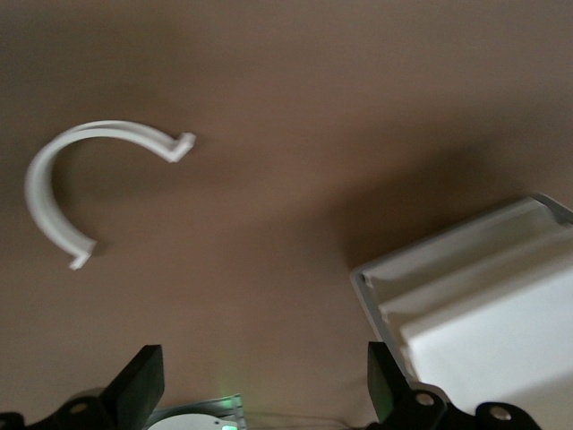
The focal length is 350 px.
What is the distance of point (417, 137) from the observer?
395 millimetres

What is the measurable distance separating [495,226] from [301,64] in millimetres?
339

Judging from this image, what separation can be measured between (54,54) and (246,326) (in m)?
0.400

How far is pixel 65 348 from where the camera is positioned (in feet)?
1.561

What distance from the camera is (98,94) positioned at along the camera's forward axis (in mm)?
310

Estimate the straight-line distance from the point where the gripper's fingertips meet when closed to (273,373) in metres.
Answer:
0.479

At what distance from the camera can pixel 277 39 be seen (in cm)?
31.3

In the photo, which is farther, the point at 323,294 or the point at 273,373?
the point at 273,373

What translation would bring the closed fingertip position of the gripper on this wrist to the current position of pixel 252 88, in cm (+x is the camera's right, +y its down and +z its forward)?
(-2.5, -18.8, 16.8)

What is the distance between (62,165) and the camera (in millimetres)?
338

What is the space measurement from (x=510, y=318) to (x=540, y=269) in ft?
0.232

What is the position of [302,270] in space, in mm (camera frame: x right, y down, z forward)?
(18, 71, 477)

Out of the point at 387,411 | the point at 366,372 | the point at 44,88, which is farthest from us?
the point at 366,372

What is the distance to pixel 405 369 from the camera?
0.376 metres

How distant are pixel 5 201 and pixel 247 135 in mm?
253

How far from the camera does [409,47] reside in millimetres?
338

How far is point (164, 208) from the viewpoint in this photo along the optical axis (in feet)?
1.264

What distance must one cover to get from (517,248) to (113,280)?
19.41 inches

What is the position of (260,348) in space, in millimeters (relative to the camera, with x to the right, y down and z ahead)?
(-45, 208, 555)

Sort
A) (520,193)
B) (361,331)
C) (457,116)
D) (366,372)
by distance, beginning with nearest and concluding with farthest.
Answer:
1. (457,116)
2. (520,193)
3. (361,331)
4. (366,372)

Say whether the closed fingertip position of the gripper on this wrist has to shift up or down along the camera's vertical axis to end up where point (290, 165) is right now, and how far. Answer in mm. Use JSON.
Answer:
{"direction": "up", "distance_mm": 122}

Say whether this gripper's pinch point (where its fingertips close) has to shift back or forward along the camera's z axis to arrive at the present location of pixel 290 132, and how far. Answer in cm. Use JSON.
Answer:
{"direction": "forward", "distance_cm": 20.0}

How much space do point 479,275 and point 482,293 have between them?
0.069 feet

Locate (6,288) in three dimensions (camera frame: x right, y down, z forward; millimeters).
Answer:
(-333, 82, 405)

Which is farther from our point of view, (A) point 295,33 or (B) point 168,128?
(B) point 168,128

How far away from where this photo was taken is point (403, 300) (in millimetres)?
421

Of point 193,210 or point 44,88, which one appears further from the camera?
point 193,210
